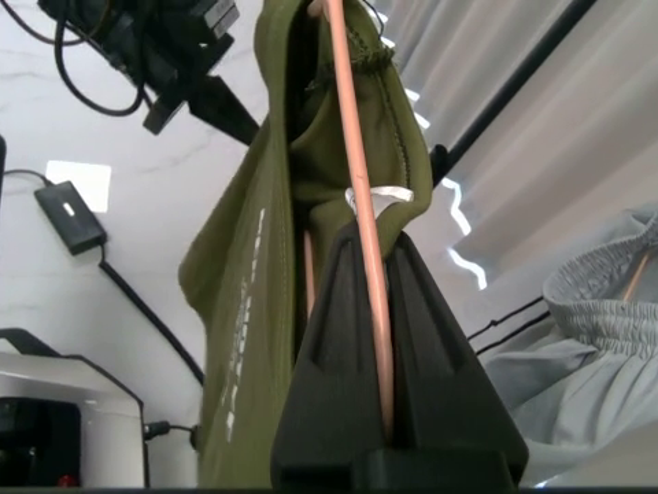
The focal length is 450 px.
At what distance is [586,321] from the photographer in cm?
37.5

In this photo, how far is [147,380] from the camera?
1086 mm

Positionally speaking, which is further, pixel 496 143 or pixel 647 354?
pixel 496 143

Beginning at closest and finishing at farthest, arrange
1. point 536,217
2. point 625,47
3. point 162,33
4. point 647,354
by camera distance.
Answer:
point 647,354, point 162,33, point 625,47, point 536,217

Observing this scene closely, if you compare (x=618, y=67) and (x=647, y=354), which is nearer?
(x=647, y=354)

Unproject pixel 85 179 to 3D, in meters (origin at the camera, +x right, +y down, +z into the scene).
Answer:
(-0.710, -0.199, 1.290)

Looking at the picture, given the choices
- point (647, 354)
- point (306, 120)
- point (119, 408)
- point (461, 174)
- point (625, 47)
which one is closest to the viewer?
point (306, 120)

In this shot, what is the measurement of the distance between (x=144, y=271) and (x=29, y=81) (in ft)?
2.432

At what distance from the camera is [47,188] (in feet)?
3.935

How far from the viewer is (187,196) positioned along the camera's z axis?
4.567 ft

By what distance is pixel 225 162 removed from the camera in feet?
4.958

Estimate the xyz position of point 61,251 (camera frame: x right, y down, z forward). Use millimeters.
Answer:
(-708, 13, 1166)

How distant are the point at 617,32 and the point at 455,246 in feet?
2.624

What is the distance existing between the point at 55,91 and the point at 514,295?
4.858 feet

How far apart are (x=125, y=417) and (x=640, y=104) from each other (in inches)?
51.56

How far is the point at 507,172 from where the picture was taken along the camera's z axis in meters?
1.463

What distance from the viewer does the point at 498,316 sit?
60.2 centimetres

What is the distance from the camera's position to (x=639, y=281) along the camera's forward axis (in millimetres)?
461

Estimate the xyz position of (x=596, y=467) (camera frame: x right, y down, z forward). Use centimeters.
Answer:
(68.1, 55.9, 110.6)

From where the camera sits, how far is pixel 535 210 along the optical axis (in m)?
1.345

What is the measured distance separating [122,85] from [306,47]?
1.563 meters

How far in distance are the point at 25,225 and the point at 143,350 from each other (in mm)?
464
